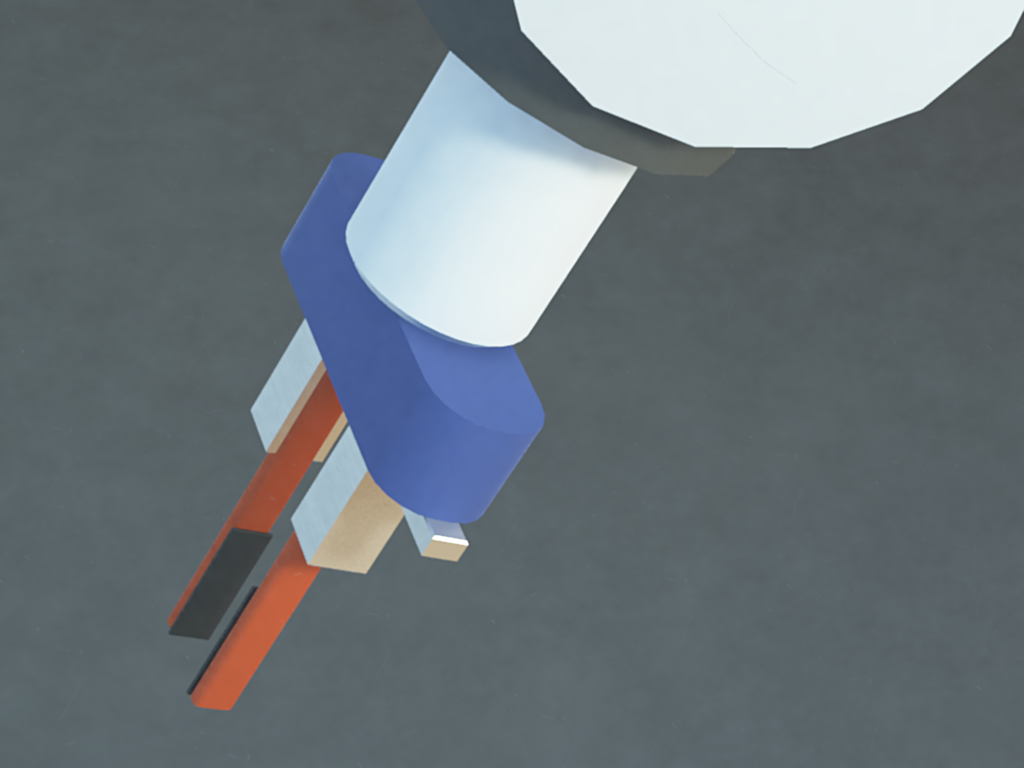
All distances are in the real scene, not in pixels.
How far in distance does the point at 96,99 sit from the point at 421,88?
319 mm

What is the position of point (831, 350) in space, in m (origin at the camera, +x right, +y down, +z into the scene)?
(0.283, -0.030, 2.126)

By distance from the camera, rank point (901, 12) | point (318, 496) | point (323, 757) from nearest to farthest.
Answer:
1. point (901, 12)
2. point (318, 496)
3. point (323, 757)

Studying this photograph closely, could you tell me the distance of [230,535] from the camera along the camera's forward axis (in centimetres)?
57.7

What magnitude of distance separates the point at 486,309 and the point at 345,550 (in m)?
0.070

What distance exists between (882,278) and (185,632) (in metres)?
1.660

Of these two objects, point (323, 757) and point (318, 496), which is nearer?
point (318, 496)

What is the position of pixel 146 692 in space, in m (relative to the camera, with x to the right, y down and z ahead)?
(-0.282, 0.238, 1.851)

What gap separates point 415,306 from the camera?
508 millimetres

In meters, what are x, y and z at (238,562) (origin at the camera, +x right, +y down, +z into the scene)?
(-0.067, 0.043, 0.584)

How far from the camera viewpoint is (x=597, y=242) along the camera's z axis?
7.292ft

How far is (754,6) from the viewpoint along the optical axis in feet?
1.447

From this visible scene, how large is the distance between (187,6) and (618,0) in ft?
6.838

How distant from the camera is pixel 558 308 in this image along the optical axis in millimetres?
2159

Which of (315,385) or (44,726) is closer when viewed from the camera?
(315,385)

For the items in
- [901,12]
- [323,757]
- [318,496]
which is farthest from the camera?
[323,757]

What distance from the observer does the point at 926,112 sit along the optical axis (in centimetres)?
236.4

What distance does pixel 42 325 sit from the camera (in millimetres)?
2135

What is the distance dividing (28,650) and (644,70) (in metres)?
1.507

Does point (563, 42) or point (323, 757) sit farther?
point (323, 757)

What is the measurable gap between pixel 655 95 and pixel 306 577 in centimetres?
16.2

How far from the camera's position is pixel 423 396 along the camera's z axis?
1.636 feet

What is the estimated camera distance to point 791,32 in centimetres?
44.5
